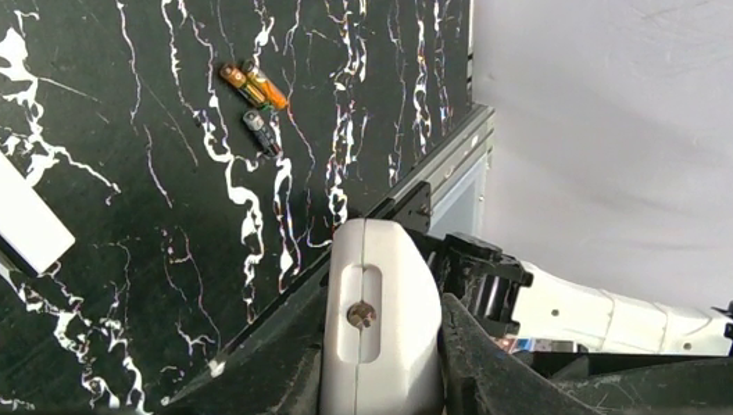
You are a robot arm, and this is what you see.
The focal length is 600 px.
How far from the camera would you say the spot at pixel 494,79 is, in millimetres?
768
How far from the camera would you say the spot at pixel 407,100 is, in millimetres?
589
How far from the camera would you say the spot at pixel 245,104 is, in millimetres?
392
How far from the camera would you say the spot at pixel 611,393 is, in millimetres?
181
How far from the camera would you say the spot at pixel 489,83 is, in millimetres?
773
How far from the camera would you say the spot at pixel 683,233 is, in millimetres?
729
